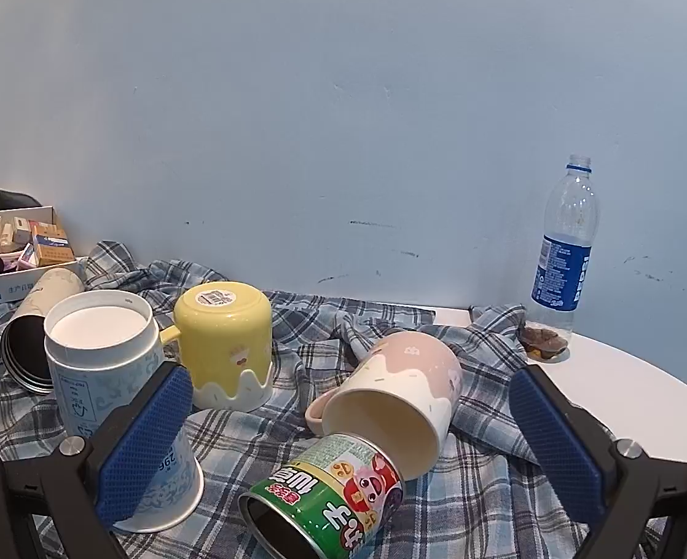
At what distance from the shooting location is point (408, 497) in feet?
0.749

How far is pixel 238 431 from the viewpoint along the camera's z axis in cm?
27.5

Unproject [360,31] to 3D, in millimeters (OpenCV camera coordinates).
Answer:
(21, -322, 416)

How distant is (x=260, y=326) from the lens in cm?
29.1

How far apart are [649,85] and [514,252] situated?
1.233ft

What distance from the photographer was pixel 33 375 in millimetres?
268

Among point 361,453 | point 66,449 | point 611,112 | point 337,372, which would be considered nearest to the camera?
point 66,449

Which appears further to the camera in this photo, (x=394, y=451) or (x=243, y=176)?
(x=243, y=176)

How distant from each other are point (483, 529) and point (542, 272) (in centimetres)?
29.8

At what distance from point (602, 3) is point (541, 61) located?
177 millimetres

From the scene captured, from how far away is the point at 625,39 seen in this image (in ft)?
1.221

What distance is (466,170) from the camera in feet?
1.553

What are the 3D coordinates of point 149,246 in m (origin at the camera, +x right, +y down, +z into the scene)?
(-0.306, -0.049, 0.539)

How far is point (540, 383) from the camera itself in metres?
0.089

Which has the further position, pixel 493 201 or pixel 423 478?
pixel 493 201

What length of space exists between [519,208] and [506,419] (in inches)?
12.54

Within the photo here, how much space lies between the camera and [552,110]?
431 mm

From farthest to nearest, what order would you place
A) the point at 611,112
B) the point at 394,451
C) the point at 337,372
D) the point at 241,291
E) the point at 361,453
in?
the point at 611,112
the point at 337,372
the point at 241,291
the point at 394,451
the point at 361,453

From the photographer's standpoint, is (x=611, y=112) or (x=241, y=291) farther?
(x=611, y=112)

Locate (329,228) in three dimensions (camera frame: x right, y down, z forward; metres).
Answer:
(-0.019, -0.070, 0.515)

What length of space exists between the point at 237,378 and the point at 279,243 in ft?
0.893

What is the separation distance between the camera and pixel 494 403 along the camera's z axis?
11.78 inches

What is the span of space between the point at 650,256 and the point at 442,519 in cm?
56.9
